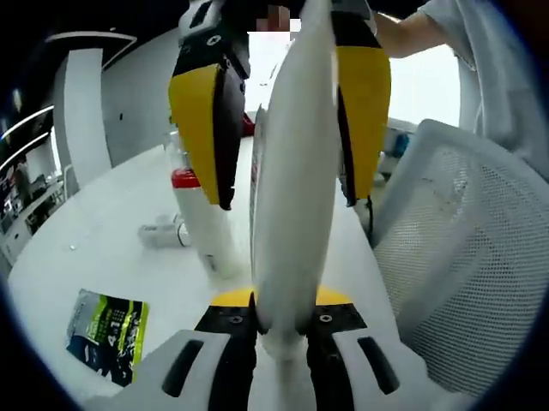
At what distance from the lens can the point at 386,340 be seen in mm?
45

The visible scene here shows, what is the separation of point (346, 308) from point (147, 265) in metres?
0.26

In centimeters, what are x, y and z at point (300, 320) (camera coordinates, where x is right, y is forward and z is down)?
(0.9, 6.5, 4.8)

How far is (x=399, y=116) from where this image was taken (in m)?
2.11

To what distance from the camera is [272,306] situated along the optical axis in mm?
62

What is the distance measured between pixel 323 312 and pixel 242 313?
0.04 meters

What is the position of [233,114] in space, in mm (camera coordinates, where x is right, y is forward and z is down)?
(-16, 59, -33)

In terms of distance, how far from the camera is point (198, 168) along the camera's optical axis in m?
0.05

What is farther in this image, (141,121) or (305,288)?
(141,121)

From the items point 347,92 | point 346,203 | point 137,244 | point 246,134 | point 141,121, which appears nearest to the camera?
point 347,92

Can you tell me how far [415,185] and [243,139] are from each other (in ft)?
3.04

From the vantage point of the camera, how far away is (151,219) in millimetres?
300

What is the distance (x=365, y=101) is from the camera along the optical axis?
3.8 cm

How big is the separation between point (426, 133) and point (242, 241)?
312mm

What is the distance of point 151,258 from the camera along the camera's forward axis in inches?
8.44

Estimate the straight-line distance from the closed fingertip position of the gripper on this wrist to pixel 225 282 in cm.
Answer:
9.9

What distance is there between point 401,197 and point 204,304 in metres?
0.28

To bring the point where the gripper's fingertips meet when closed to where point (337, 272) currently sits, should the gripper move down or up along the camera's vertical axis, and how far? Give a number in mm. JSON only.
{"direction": "down", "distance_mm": 30}

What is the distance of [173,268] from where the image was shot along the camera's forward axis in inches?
8.02

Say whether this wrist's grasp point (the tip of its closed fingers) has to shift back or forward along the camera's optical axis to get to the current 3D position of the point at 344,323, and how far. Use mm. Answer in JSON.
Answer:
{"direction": "back", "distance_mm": 63}

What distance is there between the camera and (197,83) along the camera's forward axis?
42 mm

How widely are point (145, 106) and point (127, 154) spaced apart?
0.95 metres

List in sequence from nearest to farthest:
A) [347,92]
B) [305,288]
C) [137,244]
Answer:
[347,92]
[305,288]
[137,244]

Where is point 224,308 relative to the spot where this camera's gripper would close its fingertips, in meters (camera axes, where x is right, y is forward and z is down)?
(-0.024, -0.049, 0.000)

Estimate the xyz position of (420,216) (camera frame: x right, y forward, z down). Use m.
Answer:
(0.172, 0.171, 0.012)

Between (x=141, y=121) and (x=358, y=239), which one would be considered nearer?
(x=358, y=239)
